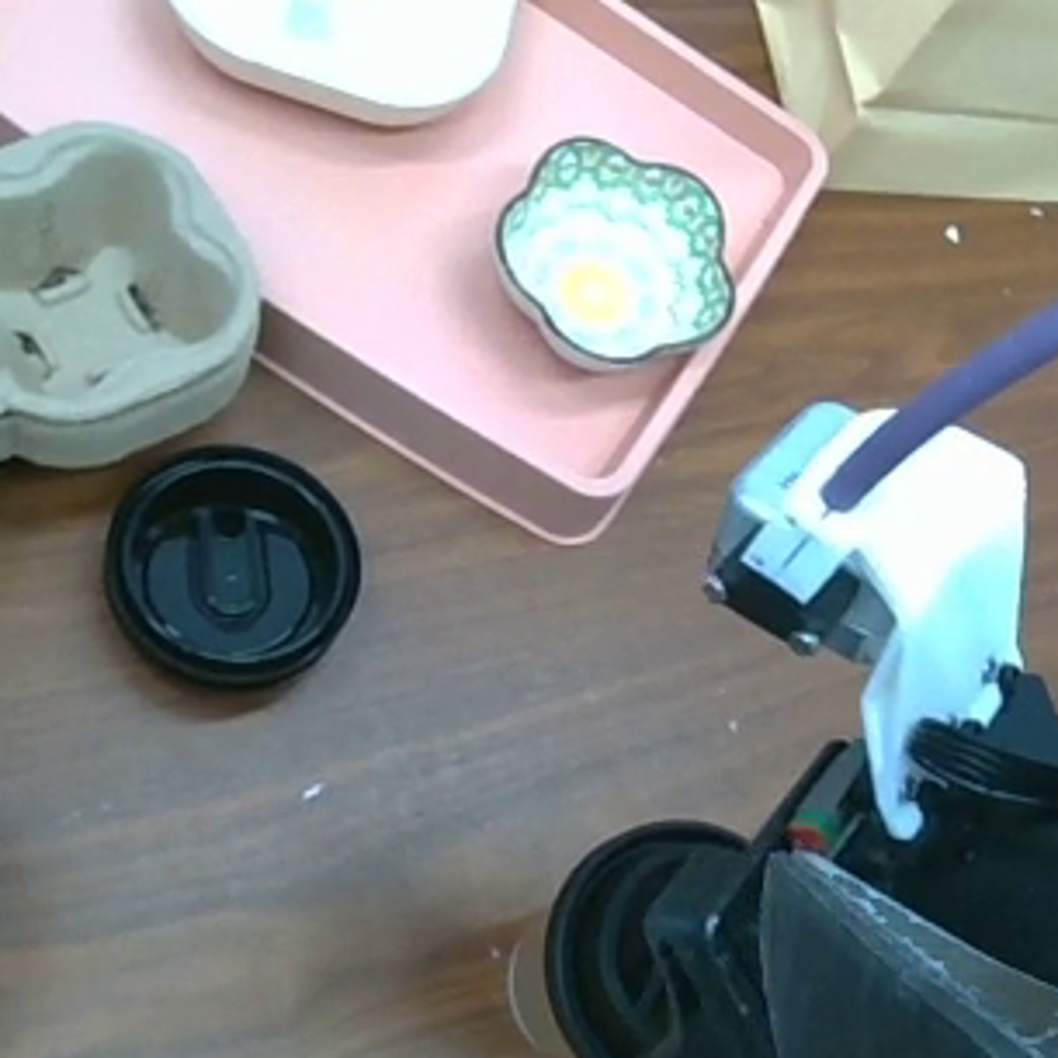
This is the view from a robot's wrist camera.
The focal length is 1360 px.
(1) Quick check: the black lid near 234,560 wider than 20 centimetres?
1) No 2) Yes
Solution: 1
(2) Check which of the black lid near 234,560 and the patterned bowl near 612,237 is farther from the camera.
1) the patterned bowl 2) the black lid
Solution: 1
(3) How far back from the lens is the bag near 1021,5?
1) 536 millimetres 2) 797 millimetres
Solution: 1
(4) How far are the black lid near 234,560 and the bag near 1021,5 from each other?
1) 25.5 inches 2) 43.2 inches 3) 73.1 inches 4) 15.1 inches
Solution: 4
